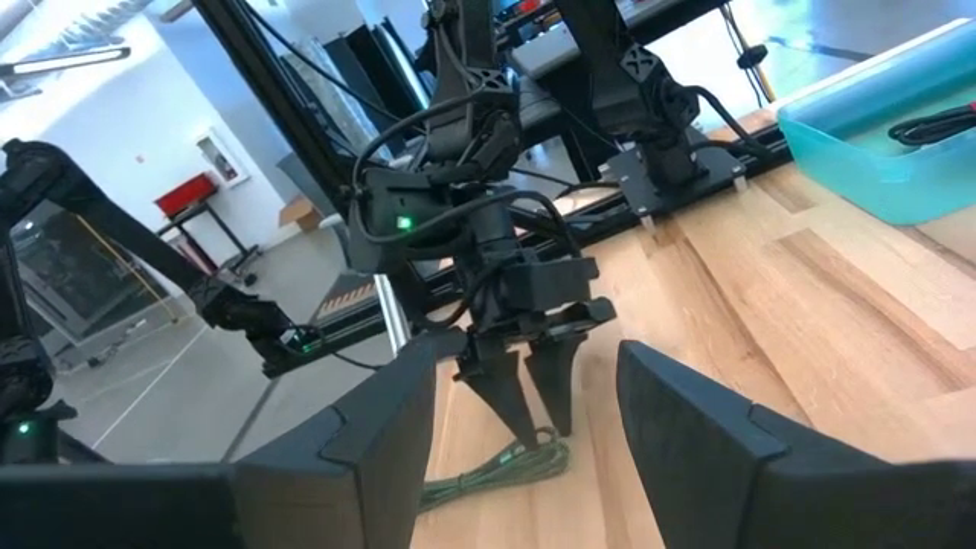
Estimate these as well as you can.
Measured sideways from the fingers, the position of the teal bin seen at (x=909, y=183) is 30.9 cm right.
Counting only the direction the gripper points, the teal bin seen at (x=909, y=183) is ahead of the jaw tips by 27.4 cm.
